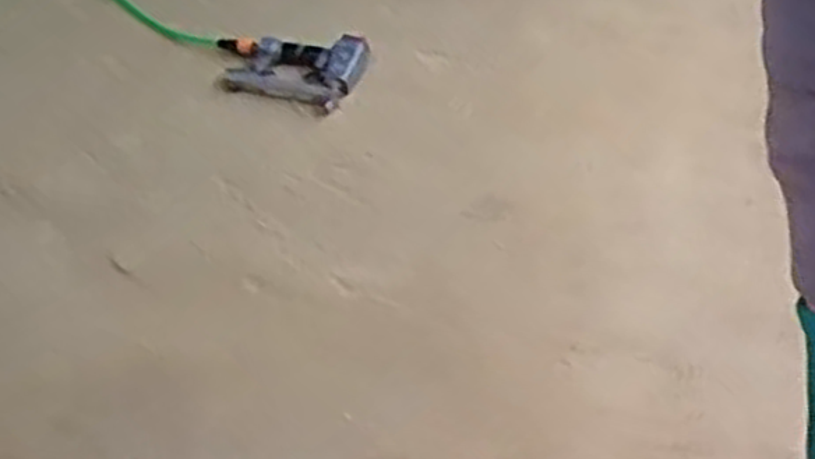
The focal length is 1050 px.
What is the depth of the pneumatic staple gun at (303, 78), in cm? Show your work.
Edges: (220, 77), (364, 74)
True size ≈ 22.4 cm
Size in pixels = √((364 − 220)² + (77 − 74)²) = 144 px
Depth = focal length × true size / size in pixels = 1050 × 22.4 / 144 = 163.3 cm
